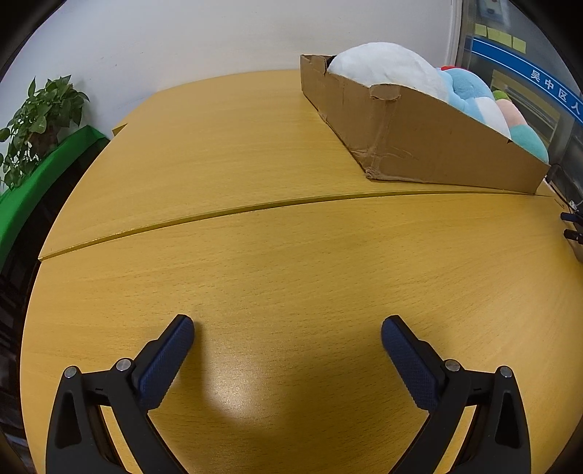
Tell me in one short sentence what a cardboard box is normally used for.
It is normally used for storing or carrying things.
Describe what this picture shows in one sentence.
A two-fingered gripper is held over a mostly bare yellowish-brown tabletop, with an open cardboard box of soft, plush-looking items at the far side and a leafy green plant at the left.
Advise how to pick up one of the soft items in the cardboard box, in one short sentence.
Reach in from above through the open top and squeeze it gently so it doesn't slip.
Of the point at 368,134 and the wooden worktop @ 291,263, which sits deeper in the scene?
point at 368,134
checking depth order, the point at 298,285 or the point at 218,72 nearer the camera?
point at 298,285
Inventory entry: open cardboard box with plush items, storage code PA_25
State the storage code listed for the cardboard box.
The storage code listed is PA_25.
